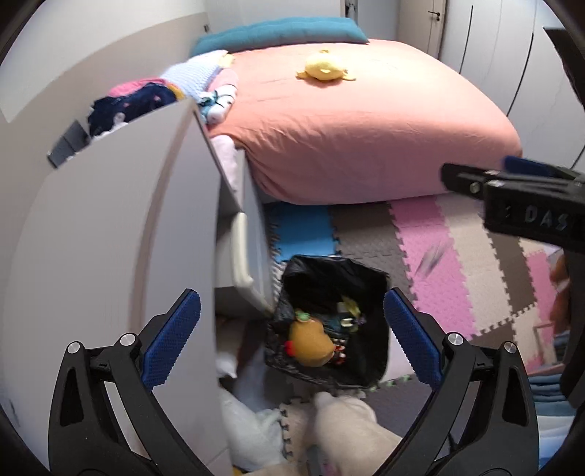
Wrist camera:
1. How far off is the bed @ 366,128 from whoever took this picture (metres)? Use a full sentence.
In camera coordinates, the bed @ 366,128 has a depth of 0.693 m.
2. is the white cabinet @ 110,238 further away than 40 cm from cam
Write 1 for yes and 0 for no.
0
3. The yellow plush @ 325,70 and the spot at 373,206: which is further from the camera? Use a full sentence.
Of the yellow plush @ 325,70 and the spot at 373,206, the one farther from the camera is the spot at 373,206.
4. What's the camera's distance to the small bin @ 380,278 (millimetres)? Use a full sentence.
Looking through the camera, the small bin @ 380,278 is about 639 mm away.
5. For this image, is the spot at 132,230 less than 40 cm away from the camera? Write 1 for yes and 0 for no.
1
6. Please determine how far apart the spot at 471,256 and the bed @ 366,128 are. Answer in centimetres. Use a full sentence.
The Euclidean distance from the spot at 471,256 to the bed @ 366,128 measures 78.1 cm.
